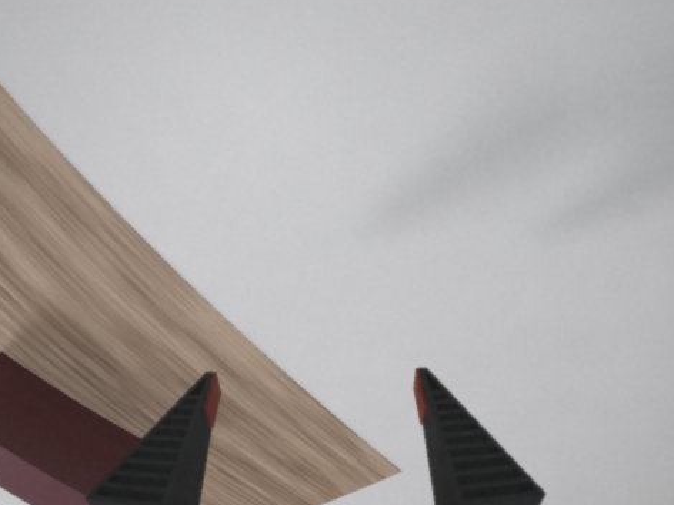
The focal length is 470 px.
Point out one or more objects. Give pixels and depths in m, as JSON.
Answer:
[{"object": "block", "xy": [37, 442], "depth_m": 0.185}]

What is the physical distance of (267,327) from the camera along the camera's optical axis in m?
0.196

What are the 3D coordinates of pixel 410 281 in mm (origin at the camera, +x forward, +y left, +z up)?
(186, -29, -12)

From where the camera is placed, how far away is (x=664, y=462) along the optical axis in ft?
0.869

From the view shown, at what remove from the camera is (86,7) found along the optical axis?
0.432 ft

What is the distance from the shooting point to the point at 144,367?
0.678ft

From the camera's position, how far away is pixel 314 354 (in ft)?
0.667

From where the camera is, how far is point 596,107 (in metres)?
0.151

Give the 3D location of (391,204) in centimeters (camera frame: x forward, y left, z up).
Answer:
(17.0, -2.0, 1.8)

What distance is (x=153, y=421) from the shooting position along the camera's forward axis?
0.226m

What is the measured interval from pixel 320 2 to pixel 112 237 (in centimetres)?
11.9

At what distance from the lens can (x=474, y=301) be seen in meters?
0.191

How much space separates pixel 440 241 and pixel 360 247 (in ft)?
0.102
